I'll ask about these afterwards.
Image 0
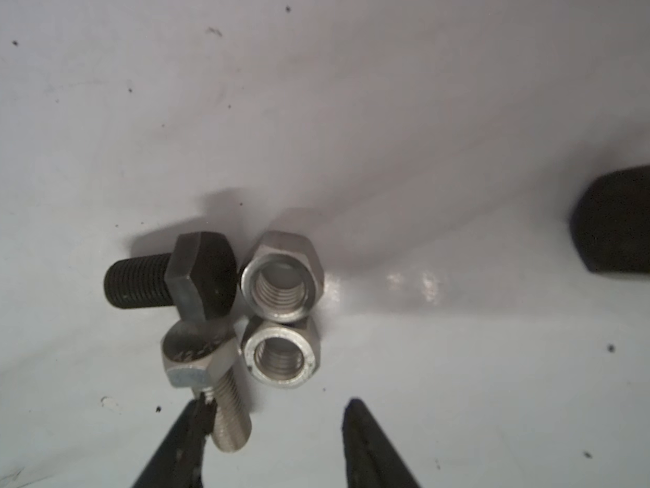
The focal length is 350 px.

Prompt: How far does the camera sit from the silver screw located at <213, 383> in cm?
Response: 10.8 cm

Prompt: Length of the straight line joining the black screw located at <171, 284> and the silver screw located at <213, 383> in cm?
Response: 3.5 cm

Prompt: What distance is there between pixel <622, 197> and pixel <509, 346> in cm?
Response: 5.3 cm

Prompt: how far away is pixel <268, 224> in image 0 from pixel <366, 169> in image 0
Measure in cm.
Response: 3.4 cm

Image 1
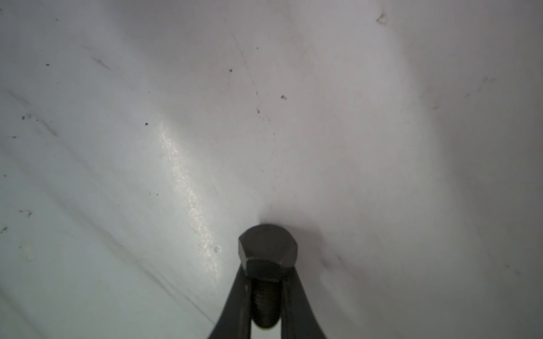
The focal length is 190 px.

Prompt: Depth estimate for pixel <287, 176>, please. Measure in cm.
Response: 9.4 cm

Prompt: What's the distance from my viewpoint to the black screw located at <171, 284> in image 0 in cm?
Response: 9.1 cm

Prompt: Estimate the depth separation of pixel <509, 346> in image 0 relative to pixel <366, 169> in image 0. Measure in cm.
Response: 2.3 cm

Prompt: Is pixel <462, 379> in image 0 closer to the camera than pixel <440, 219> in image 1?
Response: Nope

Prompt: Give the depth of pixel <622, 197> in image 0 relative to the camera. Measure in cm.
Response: 9.4 cm

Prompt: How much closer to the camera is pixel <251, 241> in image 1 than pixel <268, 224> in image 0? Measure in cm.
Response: 2.6 cm

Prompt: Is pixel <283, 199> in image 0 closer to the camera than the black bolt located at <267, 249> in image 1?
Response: Nope

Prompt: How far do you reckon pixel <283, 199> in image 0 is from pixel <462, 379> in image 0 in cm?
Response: 8.5 cm

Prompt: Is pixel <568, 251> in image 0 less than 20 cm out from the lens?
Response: Yep

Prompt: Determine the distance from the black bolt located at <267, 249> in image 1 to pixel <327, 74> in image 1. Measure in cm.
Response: 7.7 cm

